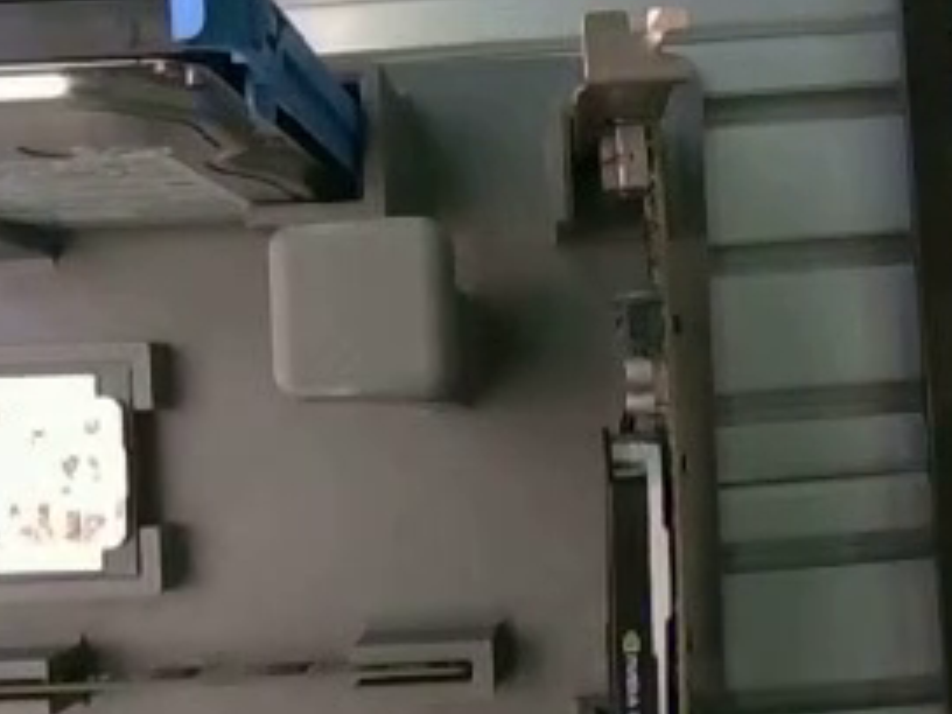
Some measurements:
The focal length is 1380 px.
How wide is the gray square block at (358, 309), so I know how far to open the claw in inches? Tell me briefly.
The gray square block at (358, 309) has a width of 1.2 inches.
